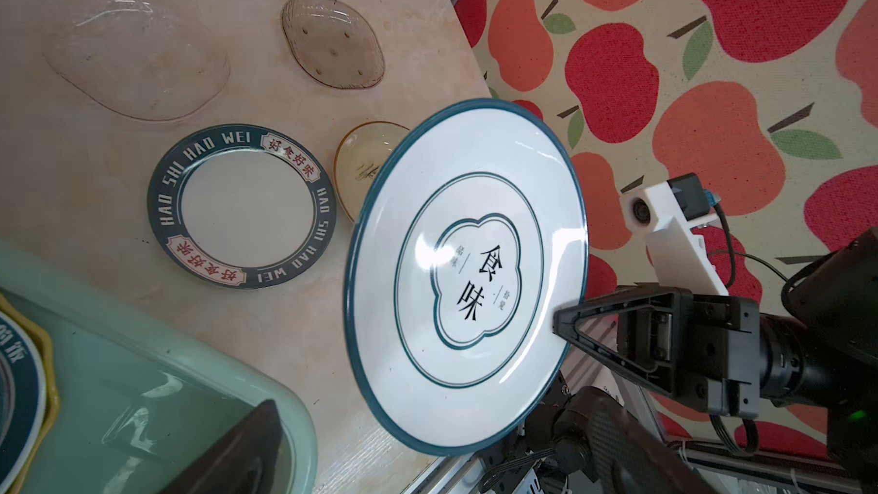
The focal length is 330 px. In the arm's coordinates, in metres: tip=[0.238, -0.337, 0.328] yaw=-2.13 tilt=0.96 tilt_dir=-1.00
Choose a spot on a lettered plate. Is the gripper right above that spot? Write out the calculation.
Lettered plate: pixel (468, 255)
Going straight down, the gripper lands at: (364, 401)
Gap right in the picture ≈ 0.052 m
Gap up in the picture ≈ 0.066 m
Picture right, in the arm's axes = (cos(yaw), sin(yaw)) = (cos(-2.13), sin(-2.13)) = (-0.531, -0.848)
Picture up, in the arm's axes = (-sin(yaw), cos(yaw)) = (0.848, -0.531)
Move = gap right × picture right + gap up × picture up = 0.052 × (-0.531, -0.848) + 0.066 × (0.848, -0.531) = (0.028, -0.079) m
Goal = tip + move = (0.238, -0.337) + (0.028, -0.079) = (0.266, -0.416) m
Length of the move = √(0.028² + (-0.079)²) = 0.084 m
Lined up (within 0.02 m)? 0.084 ≥ 0.02, so no
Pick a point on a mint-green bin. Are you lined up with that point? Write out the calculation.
Mint-green bin: pixel (154, 393)
Going straight down, the gripper lands at: (364, 401)
Gap right in the picture ≈ -0.101 m
Gap up in the picture ≈ -0.006 m, after correcting for the viewing angle (in raw pixels, the point is above the landing spot)
Picture right, in the arm's axes = (cos(yaw), sin(yaw)) = (cos(-2.13), sin(-2.13)) = (-0.531, -0.848)
Picture up, in the arm's axes = (-sin(yaw), cos(yaw)) = (0.848, -0.531)
Move = gap right × picture right + gap up × picture up = -0.101 × (-0.531, -0.848) + (-0.006) × (0.848, -0.531) = (0.049, 0.089) m
Goal = tip + move = (0.238, -0.337) + (0.049, 0.089) = (0.287, -0.248) m
Length of the move = √(0.049² + 0.089²) = 0.102 m
Lined up (within 0.02 m)? 0.102 ≥ 0.02, so no
